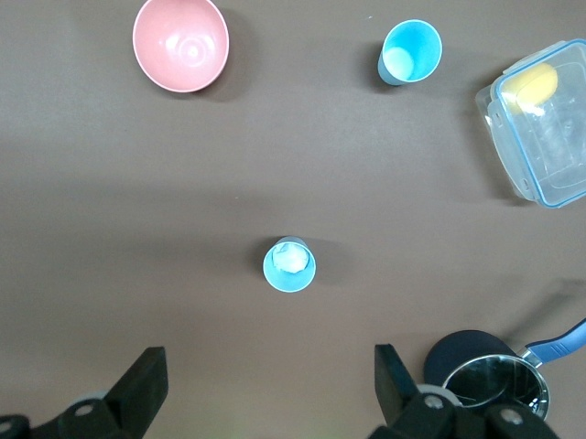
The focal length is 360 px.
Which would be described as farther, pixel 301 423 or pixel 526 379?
pixel 301 423

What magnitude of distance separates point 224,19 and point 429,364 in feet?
2.107

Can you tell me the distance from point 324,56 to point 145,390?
513 mm

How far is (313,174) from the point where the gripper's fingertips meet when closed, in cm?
42.2

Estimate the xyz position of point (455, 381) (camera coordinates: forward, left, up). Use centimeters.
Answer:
(57.7, -26.3, -26.5)

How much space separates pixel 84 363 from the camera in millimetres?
640

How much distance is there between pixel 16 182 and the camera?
57.8cm

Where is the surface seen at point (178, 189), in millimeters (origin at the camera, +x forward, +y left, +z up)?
(573, 190, 51)

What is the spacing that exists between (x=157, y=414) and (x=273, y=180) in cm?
48.9

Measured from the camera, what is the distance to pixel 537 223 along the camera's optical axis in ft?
1.852

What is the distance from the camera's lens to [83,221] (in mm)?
588

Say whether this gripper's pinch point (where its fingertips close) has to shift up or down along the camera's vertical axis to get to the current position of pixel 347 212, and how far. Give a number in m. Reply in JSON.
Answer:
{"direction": "up", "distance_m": 0.073}

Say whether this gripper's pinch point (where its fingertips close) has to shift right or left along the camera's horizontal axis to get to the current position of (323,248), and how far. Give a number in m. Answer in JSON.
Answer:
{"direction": "right", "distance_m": 0.058}

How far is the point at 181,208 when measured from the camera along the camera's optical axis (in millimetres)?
579

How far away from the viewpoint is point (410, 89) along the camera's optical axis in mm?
532

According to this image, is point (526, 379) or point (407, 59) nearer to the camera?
point (407, 59)

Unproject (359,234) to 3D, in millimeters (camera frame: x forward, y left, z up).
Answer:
(578, -104, -22)

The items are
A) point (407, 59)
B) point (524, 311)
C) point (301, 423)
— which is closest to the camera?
point (407, 59)

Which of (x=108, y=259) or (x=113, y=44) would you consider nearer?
(x=113, y=44)

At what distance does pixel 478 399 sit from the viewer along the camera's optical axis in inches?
23.10

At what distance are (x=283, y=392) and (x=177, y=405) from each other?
20.0cm

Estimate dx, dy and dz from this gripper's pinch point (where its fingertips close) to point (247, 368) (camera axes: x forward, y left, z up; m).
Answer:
(0.468, 0.074, -0.204)

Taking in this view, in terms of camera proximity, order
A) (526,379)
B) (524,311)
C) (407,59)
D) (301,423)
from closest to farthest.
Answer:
1. (407,59)
2. (526,379)
3. (524,311)
4. (301,423)

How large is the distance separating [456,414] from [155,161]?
1.831 feet

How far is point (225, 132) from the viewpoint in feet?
1.814

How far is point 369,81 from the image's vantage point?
531 millimetres

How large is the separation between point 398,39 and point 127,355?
68.5cm
